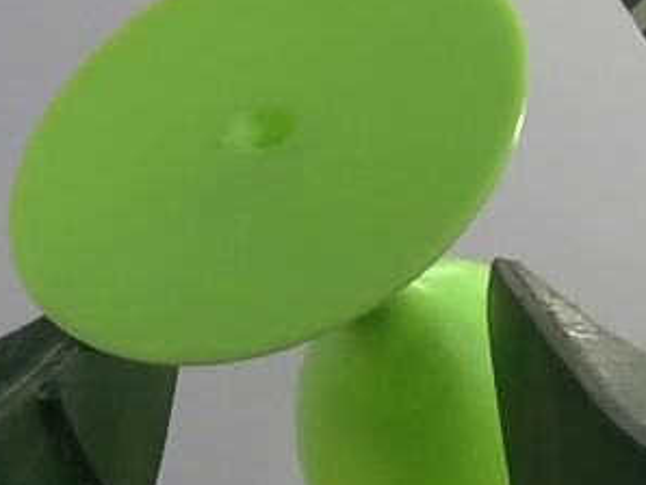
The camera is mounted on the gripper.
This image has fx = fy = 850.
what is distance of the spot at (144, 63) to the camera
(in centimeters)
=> 12.1 centimeters
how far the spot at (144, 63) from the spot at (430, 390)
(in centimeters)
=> 8.0 centimeters
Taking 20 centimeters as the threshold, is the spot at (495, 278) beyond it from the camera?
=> no
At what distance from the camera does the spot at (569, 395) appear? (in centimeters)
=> 9.0 centimeters
